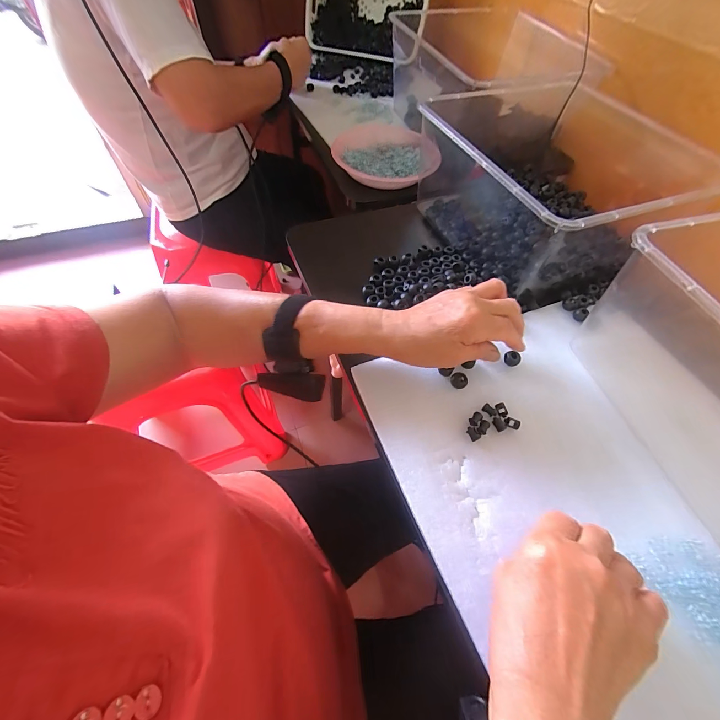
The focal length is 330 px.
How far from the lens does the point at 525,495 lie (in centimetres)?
29.9

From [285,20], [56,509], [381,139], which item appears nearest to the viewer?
[56,509]

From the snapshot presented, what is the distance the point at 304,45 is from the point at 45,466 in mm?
899

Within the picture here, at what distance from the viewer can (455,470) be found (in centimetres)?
31.3

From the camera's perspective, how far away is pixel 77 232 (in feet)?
4.96

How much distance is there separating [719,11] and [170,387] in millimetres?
1067

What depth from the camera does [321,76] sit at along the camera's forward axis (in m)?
0.81

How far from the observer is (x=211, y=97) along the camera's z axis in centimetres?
55.2

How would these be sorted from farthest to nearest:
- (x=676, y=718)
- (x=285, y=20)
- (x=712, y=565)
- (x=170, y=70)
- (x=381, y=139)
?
(x=285, y=20), (x=381, y=139), (x=170, y=70), (x=712, y=565), (x=676, y=718)

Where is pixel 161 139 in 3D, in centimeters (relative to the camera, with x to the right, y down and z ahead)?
(-37.4, -41.6, 61.6)

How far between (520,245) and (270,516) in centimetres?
46.2

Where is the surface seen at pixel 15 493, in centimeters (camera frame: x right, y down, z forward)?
(-17.5, 6.8, 16.6)

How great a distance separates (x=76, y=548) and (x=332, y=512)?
1.194ft

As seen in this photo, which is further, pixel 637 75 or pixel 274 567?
pixel 637 75

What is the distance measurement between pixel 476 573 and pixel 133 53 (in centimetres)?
83.7

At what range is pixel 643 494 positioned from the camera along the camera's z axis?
30.2cm

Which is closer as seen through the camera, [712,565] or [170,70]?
[712,565]

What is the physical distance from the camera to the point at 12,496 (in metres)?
0.16

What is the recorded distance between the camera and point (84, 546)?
177mm

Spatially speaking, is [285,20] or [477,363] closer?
[477,363]

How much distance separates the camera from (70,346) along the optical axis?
225mm

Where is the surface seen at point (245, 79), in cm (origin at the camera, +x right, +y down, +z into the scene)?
(-19.9, -48.7, 56.7)
